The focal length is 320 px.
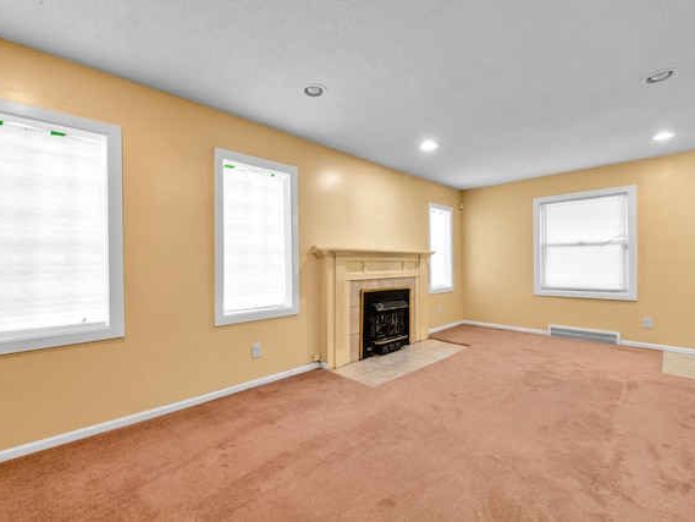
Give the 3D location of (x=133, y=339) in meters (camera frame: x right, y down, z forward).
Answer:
(-1.61, 0.59, 2.34)

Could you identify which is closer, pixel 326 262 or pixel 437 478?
pixel 437 478

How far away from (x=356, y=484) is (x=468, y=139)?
11.4ft

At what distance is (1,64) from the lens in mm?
1881

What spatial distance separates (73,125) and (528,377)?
4.45 metres

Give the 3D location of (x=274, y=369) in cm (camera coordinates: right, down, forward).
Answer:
(-74, 109, 320)

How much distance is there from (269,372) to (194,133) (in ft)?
7.55

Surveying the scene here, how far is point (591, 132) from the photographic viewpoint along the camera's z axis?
348 cm

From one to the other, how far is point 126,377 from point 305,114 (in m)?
2.61

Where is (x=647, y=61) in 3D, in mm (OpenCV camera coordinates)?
(2022, -1344, 2241)

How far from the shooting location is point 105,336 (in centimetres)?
221

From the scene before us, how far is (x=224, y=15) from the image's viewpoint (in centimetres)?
174

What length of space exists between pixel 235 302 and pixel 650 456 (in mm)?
3161

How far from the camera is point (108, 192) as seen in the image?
2232mm

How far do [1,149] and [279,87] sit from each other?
1.83 m

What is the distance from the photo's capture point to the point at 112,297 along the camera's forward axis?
2.25 metres

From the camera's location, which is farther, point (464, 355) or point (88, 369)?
point (464, 355)

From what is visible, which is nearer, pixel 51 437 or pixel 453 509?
pixel 453 509

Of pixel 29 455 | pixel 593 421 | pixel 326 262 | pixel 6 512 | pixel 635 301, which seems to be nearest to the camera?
pixel 6 512

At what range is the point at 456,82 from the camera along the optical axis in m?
2.46

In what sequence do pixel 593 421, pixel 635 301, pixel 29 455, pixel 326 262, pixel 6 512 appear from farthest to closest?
pixel 635 301 → pixel 326 262 → pixel 593 421 → pixel 29 455 → pixel 6 512

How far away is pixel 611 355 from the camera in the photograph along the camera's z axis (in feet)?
13.4

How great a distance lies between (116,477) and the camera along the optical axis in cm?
176
